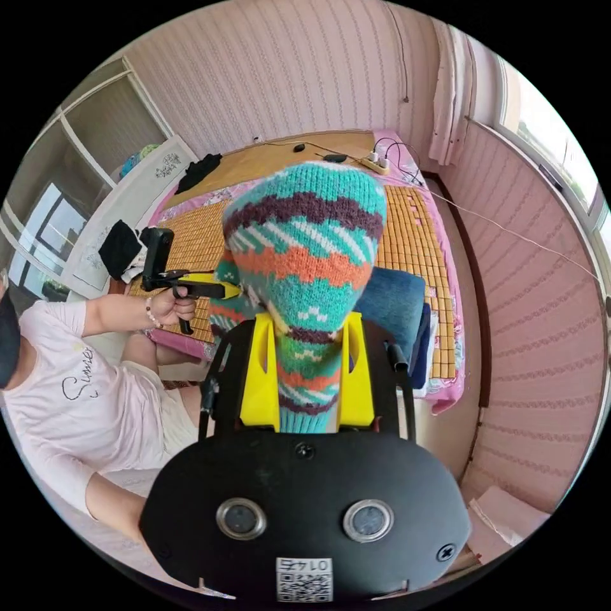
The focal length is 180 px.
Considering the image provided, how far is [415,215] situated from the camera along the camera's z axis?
538 millimetres

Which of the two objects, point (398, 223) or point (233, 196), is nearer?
point (398, 223)

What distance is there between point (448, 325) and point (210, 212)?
120.3 cm

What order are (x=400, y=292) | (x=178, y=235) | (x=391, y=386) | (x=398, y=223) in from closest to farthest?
(x=391, y=386)
(x=400, y=292)
(x=398, y=223)
(x=178, y=235)

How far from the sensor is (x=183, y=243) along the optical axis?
786mm

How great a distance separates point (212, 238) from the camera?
2.406ft

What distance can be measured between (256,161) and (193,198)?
53.4 cm

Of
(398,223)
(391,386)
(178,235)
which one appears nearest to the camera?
(391,386)

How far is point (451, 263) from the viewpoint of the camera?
1.481ft

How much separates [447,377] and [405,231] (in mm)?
475

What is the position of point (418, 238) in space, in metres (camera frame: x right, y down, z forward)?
(0.373, -0.244, 0.502)

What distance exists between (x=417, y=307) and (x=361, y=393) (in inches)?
11.65

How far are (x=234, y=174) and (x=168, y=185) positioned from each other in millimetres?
860

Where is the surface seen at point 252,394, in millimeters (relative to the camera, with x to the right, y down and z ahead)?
(-23, 34, 68)

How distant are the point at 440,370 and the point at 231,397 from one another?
49.7 centimetres

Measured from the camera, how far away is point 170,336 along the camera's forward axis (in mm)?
566

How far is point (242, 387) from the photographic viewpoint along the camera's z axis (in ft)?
0.23

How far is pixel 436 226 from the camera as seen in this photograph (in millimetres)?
503

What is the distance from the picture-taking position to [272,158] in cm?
95.1

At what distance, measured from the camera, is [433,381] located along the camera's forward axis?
367 mm

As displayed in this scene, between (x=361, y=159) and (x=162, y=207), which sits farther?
(x=162, y=207)

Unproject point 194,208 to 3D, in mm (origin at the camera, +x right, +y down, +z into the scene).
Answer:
(-748, -679, 916)

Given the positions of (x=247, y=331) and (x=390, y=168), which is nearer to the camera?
(x=247, y=331)
